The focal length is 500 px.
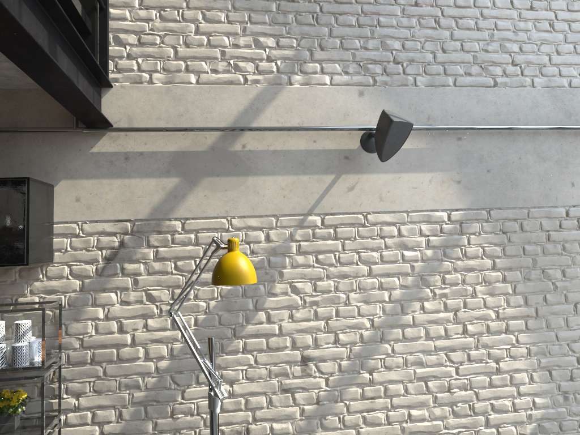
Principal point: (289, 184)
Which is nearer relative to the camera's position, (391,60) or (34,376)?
(34,376)

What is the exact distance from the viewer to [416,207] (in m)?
3.09

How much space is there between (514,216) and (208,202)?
1921 millimetres

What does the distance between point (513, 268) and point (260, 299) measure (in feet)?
5.25

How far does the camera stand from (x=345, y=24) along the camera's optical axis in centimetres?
314

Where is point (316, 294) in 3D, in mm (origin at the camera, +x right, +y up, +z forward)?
(158, -645, 2942)

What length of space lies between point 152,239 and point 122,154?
509mm

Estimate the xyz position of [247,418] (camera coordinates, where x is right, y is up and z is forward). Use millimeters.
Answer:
(-237, -1308, 2810)

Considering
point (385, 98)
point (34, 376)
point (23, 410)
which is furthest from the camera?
point (385, 98)

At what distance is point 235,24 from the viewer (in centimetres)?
303

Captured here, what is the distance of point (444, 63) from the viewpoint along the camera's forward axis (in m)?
3.23

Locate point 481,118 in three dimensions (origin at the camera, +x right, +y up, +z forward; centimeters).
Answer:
(123, 43, 322)

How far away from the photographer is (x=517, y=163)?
322cm

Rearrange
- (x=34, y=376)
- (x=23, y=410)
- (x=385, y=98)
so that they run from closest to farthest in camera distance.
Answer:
1. (x=34, y=376)
2. (x=23, y=410)
3. (x=385, y=98)

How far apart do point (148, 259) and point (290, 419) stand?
122 cm

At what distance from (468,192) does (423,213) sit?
0.33m

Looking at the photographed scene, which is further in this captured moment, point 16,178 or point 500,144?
point 500,144

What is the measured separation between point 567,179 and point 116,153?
2.83 m

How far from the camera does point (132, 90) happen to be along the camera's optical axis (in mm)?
2897

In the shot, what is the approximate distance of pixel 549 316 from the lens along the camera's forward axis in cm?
316

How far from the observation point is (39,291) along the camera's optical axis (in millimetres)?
2713

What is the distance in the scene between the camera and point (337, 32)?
123 inches

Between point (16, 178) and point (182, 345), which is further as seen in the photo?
point (182, 345)
